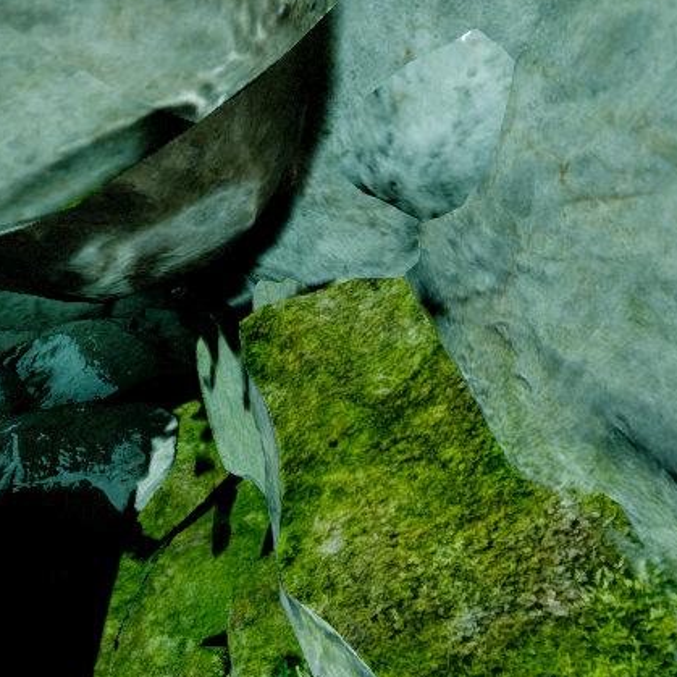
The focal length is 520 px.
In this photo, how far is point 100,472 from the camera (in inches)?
319

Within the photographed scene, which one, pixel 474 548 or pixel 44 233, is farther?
pixel 474 548

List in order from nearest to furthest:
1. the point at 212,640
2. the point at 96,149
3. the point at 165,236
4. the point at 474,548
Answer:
the point at 96,149
the point at 165,236
the point at 474,548
the point at 212,640

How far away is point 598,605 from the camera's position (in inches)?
44.9

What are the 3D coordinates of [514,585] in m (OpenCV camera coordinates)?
(0.37, 0.52, 1.19)

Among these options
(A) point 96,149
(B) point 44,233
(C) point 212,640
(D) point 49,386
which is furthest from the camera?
(D) point 49,386

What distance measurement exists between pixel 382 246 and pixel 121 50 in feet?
3.62

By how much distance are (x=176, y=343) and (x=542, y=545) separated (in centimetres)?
1085

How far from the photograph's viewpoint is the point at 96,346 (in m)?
10.6

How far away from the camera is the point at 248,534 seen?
683 centimetres

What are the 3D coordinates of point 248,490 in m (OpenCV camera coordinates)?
(-1.29, 2.08, 7.31)

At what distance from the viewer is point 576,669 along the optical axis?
1087 millimetres

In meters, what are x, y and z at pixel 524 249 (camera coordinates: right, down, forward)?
(0.41, -0.20, 1.16)

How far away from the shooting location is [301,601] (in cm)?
131

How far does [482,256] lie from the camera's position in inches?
51.0

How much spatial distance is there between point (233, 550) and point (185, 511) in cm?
129

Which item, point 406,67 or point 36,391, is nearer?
point 406,67

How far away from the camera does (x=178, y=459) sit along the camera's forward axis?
818cm

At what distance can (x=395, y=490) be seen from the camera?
1.40 meters

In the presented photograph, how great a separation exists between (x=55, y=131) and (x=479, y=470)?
1.16 metres

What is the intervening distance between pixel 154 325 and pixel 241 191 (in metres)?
11.3

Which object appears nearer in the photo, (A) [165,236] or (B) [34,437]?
(A) [165,236]

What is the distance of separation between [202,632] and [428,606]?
5.95m
